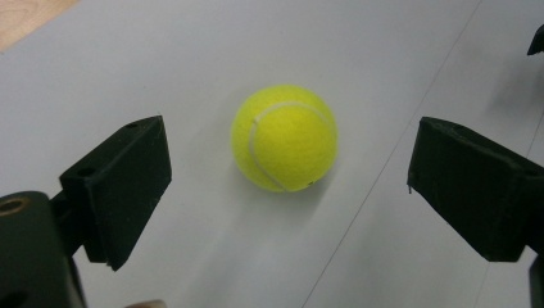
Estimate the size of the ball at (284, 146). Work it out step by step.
Actual size ~ 6.2 cm
Opposite edges: (284, 85), (284, 190)
Size in the image = 190 - 85 = 105 px
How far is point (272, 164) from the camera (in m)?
0.149
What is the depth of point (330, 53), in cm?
25.2
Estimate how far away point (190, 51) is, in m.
0.238
